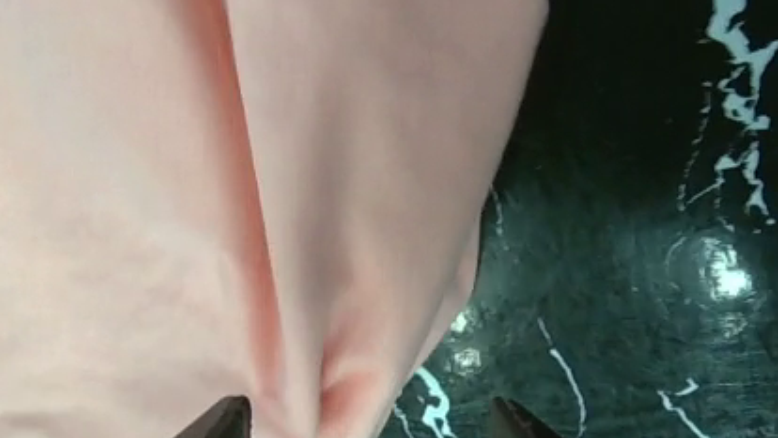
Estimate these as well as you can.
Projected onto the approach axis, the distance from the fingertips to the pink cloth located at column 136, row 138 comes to 0.095 metres.
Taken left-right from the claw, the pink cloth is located 0.067 metres to the left.
